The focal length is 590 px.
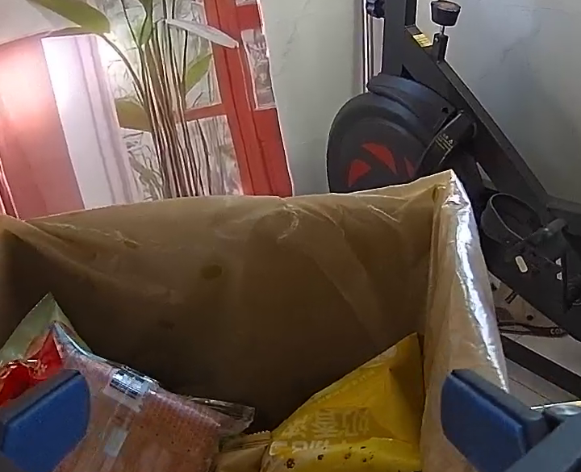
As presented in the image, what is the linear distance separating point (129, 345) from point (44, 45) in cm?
62.2

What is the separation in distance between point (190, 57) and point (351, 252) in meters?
0.732

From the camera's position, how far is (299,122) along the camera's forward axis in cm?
146.1

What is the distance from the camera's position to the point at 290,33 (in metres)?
1.386

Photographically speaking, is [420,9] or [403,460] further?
[420,9]

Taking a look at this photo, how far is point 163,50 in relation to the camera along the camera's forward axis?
36.03 inches

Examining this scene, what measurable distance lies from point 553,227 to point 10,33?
0.818 metres

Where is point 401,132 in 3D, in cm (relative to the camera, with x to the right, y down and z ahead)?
(21.9, -20.2, 116.2)

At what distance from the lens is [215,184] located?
3.431 feet

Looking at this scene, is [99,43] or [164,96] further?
[164,96]

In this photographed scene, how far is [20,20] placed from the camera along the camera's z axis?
0.766 metres

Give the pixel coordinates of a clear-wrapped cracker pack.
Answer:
(152,432)

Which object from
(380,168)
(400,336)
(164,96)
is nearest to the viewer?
(400,336)

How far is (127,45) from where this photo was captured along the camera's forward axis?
87.7 centimetres

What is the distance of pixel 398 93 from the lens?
115.3 cm

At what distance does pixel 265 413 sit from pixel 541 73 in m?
1.085

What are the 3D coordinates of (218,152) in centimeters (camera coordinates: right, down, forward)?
(-12.4, -14.3, 102.8)

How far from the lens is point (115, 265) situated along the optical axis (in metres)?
0.343

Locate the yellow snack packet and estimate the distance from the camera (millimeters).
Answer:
(347,438), 254 millimeters
